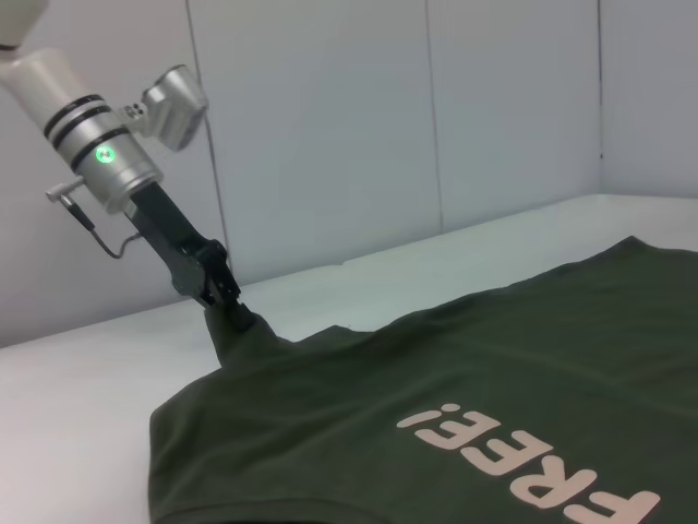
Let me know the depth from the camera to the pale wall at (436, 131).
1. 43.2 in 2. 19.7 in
1
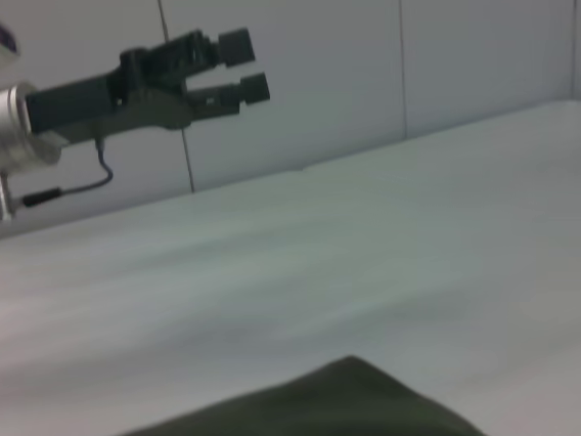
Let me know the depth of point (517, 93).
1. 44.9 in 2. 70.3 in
1
